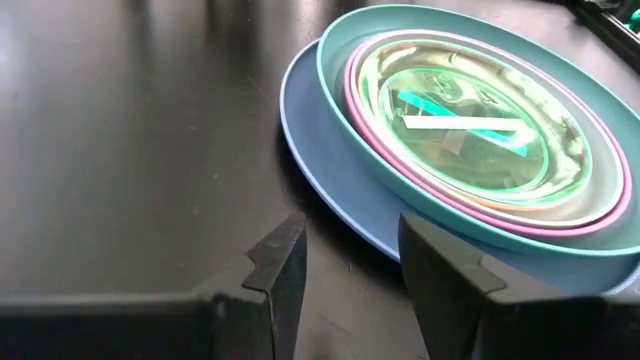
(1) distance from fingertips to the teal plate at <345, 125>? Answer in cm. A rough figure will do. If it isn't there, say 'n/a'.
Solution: 10
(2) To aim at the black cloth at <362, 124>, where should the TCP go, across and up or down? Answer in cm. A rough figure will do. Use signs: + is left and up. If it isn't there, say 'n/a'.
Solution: n/a
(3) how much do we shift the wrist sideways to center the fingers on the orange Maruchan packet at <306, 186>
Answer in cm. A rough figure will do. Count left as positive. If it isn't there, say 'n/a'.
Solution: n/a
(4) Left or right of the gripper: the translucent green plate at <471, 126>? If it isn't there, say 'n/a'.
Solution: right
